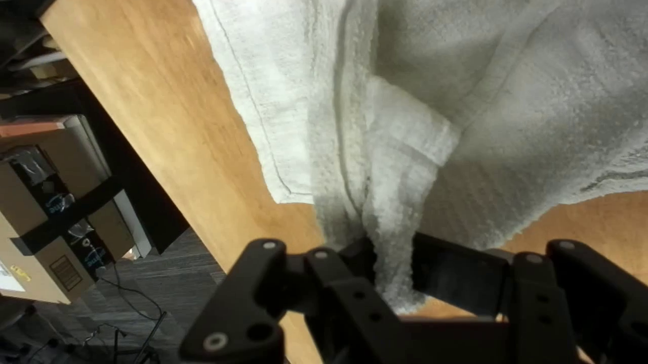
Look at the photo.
Where along the depth axis is the towel at (505, 110), counting from the camera? Tell me briefly.
The towel at (505, 110) sits about 18.1 cm away.
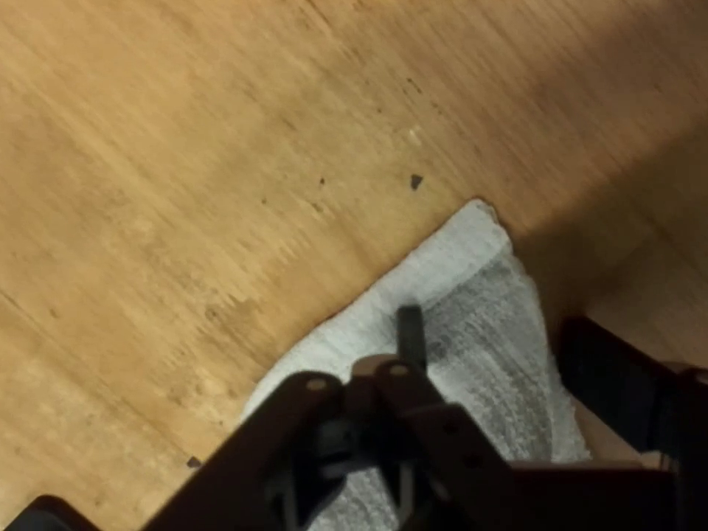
Where along the depth axis is the towel at (471, 236), counting from the camera? Tell me briefly.
The towel at (471, 236) sits about 15.2 cm away.
